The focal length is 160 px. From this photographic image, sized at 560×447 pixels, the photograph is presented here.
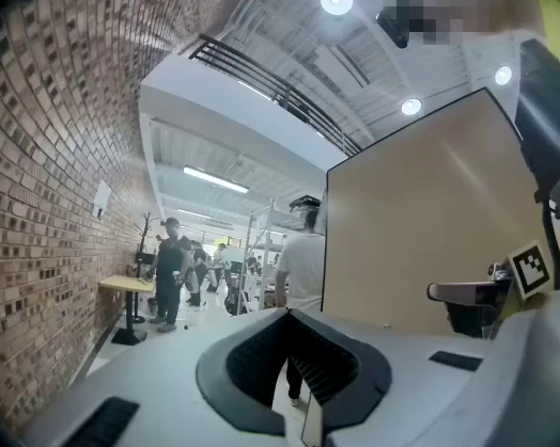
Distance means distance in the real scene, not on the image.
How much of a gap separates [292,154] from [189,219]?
12.710 ft

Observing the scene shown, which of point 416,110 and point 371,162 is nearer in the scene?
point 371,162

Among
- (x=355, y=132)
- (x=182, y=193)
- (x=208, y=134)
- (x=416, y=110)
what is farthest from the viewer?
(x=182, y=193)

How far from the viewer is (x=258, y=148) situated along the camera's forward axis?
1.805 meters

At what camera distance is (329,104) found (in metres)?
2.419

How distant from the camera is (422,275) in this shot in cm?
39.5

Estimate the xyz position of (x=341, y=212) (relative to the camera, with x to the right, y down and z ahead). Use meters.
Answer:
(0.315, -0.056, 0.791)

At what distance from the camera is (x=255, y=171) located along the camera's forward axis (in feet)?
10.408

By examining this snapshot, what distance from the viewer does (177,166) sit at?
10.179 ft

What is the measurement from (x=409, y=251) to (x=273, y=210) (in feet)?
5.425

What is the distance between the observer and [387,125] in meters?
2.658

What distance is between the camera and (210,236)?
173.36 inches

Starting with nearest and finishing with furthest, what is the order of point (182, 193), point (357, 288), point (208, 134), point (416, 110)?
1. point (357, 288)
2. point (208, 134)
3. point (416, 110)
4. point (182, 193)

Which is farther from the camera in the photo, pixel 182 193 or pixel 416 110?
pixel 182 193

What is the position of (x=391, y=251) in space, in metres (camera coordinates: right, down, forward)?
(0.412, 0.103, 0.515)

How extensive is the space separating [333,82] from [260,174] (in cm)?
216.9

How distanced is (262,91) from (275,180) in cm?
177.1

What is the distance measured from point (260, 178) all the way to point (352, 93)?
7.995ft

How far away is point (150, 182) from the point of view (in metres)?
2.791

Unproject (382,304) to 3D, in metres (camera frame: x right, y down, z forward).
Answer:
(0.381, 0.308, 0.501)

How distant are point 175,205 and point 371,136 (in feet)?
17.165

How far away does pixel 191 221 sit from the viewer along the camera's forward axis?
4.471 metres
